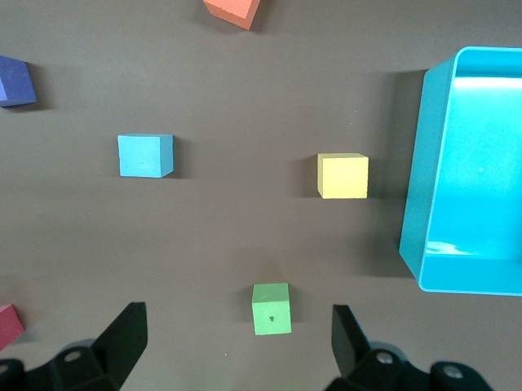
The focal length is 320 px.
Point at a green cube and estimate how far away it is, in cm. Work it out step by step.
Position in the image: (271, 300)
Edge pixels: (269, 283), (273, 334)
Apparent size = sqrt((273 - 269)**2 + (334 - 283)**2) = 51 px
Real size ~ 8.1 cm
Depth = focal length * real size / apparent size = 320 * 8.1 / 51 = 50.8 cm
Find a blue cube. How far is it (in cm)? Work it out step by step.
Position in the image: (145, 154)
Edge pixels: (119, 155), (173, 155)
Apparent size = 173 - 119 = 54 px
Real size ~ 7.7 cm
Depth = focal length * real size / apparent size = 320 * 7.7 / 54 = 45.6 cm
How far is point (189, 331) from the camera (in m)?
0.587
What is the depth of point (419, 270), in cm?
44.0
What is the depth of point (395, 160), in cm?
50.1
